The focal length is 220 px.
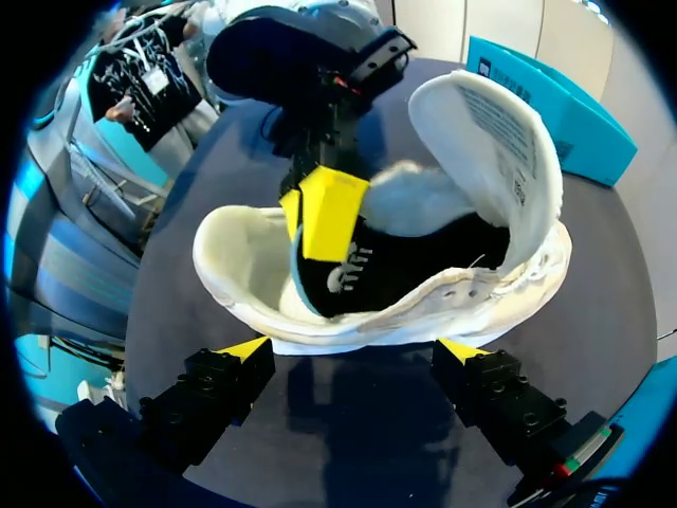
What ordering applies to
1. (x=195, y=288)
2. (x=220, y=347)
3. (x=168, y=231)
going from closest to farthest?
(x=220, y=347) → (x=195, y=288) → (x=168, y=231)

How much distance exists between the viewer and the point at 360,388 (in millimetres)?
156

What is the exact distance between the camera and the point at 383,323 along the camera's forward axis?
9.0cm

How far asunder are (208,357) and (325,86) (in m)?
0.140

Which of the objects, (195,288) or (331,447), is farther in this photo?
(195,288)

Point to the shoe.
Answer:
(349,323)

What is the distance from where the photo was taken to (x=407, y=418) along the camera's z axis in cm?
14.0

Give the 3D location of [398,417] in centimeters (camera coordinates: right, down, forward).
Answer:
(3.5, 12.4, 14.2)

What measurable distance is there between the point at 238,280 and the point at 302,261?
34mm

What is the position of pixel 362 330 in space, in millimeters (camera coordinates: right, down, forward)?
(4, 30, 92)

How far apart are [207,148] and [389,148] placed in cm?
36.1

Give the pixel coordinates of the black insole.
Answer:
(370, 270)

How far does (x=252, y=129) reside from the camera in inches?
13.36

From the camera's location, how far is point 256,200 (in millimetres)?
251

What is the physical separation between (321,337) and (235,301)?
44 millimetres

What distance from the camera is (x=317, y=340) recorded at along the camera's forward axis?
98 millimetres

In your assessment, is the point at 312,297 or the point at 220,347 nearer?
the point at 312,297

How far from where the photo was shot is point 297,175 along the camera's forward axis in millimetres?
105

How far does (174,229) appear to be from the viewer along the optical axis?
0.838ft
